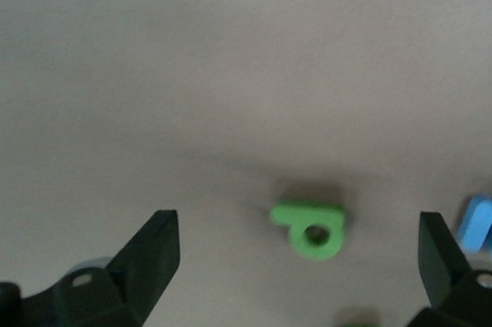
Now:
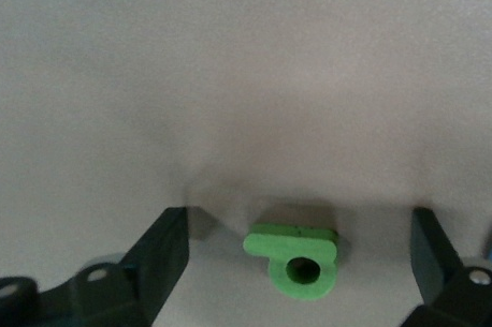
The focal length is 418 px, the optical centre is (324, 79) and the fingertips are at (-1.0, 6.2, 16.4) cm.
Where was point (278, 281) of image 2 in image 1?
[297, 245]
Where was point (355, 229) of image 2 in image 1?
[358, 203]
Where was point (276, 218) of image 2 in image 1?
[296, 194]
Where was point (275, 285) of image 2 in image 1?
[294, 248]
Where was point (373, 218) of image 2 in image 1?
[373, 194]
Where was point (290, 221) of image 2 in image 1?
[307, 196]
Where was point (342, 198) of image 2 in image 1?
[347, 178]
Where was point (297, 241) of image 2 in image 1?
[312, 212]
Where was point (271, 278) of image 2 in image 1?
[291, 242]
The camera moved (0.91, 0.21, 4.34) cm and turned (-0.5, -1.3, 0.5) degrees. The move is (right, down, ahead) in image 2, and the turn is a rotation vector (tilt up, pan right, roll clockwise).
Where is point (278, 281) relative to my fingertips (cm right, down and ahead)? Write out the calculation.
In image 1: (297, 245)
Lens distortion: small
Without the rotation = (297, 245) rotated by (0.5, 1.3, -0.5) degrees = (308, 241)
Shift in y = 241 − 281 = -40 px
Pixels from centre = 241 − 79 = 162 px
Depth = (focal length × move down − pixels from centre × move ahead) ÷ shift = (418 × 0.21 − 162 × 4.34) ÷ (-40) = (87.78 − 703.08) ÷ (-40) = -615.3 ÷ (-40) = 15.4 cm
Right of the camera = (x − centre x) × depth ÷ focal length = (278 − 324) × 15.4 ÷ 418 = -1.7 cm
Down from the camera = (y − centre y) × depth ÷ focal length = (281 − 79) × 15.4 ÷ 418 = 7.4 cm
Offset = (right, down, depth) − fingertips = (-1.7, 7.4, 15.4) − (-1.0, 6.2, 16.4) = (-0.7, 1.2, -1.0) cm
If I closed now, would that point be between the fingertips? maybe
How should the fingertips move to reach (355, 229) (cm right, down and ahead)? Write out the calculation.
In image 1: (358, 203)
Lens distortion: small
Without the rotation = (358, 203) rotated by (0.5, 1.3, -0.5) degrees = (369, 199)
Shift in y = 199 − 229 = -30 px
Pixels from centre = 199 − 79 = 120 px
Depth = (focal length × move down − pixels from centre × move ahead) ÷ shift = (418 × 0.21 − 120 × 4.34) ÷ (-30) = (87.78 − 520.8) ÷ (-30) = -433.02 ÷ (-30) = 14.4 cm
Right of the camera = (x − centre x) × depth ÷ focal length = (355 − 324) × 14.4 ÷ 418 = 1.1 cm
Down from the camera = (y − centre y) × depth ÷ focal length = (229 − 79) × 14.4 ÷ 418 = 5.2 cm
Offset = (right, down, depth) − fingertips = (1.1, 5.2, 14.4) − (-1.0, 6.2, 16.4) = (2.1, -1.0, -2.0) cm
If I closed now, would that point be between the fingertips? maybe
